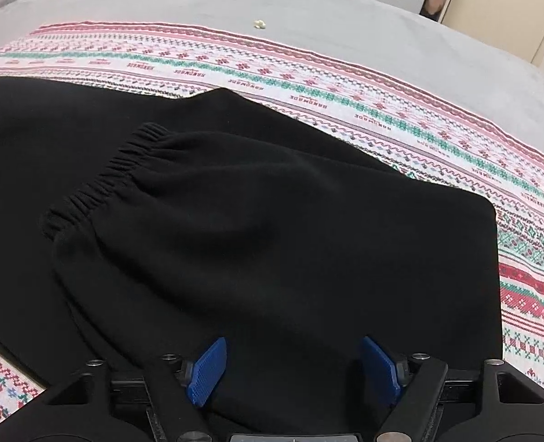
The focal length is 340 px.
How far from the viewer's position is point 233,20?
1.753 ft

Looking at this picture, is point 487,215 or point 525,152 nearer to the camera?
point 487,215

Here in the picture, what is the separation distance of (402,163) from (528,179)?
7.86 inches

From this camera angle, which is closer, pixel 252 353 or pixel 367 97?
pixel 252 353

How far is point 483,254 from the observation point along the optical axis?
208 millimetres

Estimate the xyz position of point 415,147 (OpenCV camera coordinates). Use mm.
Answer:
(143, -78, 321)

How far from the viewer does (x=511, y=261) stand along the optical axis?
23.7cm

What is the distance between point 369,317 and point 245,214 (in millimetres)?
86

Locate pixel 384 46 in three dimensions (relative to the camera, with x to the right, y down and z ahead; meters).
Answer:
(0.202, -0.335, 0.561)

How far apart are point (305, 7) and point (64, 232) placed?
29.67 inches

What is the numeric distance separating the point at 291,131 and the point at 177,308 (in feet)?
0.58

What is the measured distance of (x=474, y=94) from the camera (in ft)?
1.62

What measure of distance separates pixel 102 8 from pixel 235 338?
79.3 centimetres

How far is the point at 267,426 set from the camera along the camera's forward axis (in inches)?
4.56

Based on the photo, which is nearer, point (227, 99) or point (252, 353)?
point (252, 353)

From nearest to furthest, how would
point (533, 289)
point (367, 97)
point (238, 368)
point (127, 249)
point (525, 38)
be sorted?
point (238, 368)
point (127, 249)
point (533, 289)
point (367, 97)
point (525, 38)

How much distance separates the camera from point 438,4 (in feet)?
4.87

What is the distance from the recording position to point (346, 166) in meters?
0.24

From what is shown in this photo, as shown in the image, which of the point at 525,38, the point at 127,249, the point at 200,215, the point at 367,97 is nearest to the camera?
the point at 127,249

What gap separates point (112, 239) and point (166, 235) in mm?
32

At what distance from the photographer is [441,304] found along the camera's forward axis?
0.591ft

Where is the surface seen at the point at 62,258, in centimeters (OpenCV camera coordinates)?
(-10.5, 1.5, 14.8)

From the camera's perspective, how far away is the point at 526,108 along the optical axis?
54.7 centimetres
